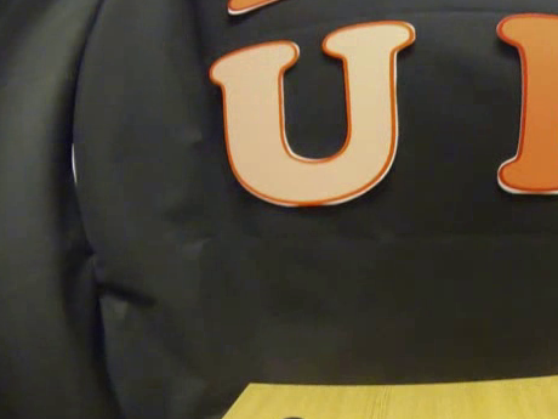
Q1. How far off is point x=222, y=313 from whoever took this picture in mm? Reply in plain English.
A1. The depth is 612 mm.

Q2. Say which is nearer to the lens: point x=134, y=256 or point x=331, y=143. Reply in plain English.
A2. Point x=331, y=143 is closest.

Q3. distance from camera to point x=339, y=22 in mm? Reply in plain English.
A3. That's 481 mm.

